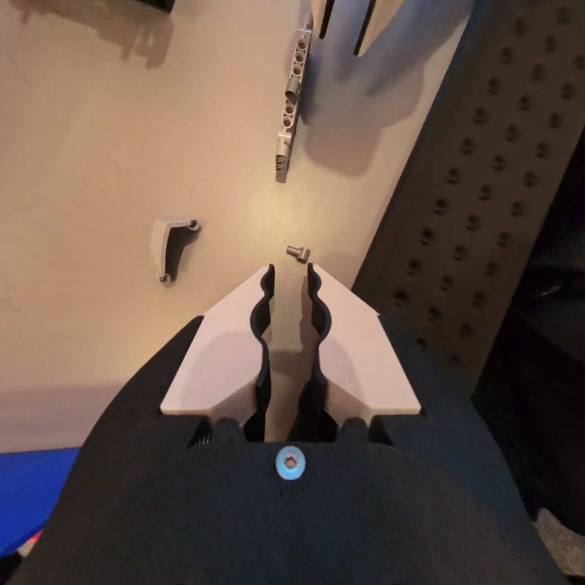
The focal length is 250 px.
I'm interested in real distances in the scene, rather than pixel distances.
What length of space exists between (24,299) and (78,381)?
6.4 centimetres

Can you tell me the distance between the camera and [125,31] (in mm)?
165

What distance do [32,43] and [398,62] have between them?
247 mm

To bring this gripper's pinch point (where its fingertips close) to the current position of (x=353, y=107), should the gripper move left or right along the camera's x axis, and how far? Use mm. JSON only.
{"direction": "right", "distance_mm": 43}

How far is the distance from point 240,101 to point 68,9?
125 mm

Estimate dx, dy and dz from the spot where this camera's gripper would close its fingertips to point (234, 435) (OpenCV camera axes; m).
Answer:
(-0.013, 0.049, -0.095)

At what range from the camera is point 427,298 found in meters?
0.157

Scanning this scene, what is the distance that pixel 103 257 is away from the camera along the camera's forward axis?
16.5 cm

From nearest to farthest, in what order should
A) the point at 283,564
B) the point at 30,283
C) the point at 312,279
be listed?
the point at 283,564, the point at 312,279, the point at 30,283

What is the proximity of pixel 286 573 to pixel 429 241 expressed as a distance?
0.168 meters

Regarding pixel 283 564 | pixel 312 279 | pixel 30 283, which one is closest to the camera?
pixel 283 564

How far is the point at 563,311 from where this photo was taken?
5.98 inches

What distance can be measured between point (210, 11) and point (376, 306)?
0.753 feet

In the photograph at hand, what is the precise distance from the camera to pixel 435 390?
0.067m

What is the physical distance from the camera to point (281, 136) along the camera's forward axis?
0.486ft

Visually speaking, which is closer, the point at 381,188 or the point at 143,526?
the point at 143,526

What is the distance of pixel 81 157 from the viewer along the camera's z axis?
0.164m

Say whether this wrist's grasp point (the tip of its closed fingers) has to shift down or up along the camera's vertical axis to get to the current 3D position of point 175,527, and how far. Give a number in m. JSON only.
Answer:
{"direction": "down", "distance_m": 0.055}

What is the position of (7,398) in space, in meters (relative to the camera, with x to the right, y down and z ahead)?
(-0.188, 0.070, 0.161)

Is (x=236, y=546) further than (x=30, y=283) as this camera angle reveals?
No

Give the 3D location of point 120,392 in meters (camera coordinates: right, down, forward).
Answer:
(-0.047, 0.027, 0.067)

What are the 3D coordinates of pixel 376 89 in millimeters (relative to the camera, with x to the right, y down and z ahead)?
(60, -145, 175)

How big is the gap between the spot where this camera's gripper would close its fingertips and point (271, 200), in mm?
55

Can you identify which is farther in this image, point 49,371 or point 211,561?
point 49,371

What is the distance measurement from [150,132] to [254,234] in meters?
0.097

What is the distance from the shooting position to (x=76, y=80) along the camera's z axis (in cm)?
16.3

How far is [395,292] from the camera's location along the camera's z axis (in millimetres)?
156
